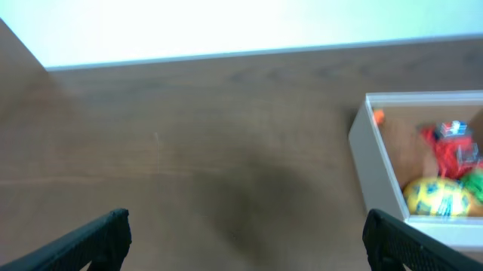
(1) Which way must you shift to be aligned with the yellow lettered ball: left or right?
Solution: Right
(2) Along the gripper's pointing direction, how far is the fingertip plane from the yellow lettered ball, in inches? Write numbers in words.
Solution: Six inches
